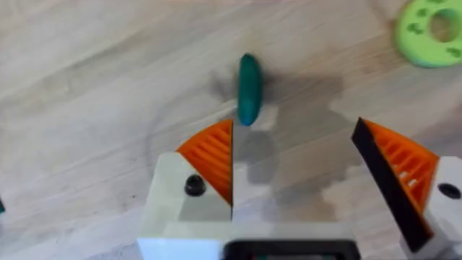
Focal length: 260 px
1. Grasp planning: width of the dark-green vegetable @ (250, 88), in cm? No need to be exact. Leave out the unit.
3
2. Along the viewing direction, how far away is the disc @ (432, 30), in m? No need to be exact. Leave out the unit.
0.33
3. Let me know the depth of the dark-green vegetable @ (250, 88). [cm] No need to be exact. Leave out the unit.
32
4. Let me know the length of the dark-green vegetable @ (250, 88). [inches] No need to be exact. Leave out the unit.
3
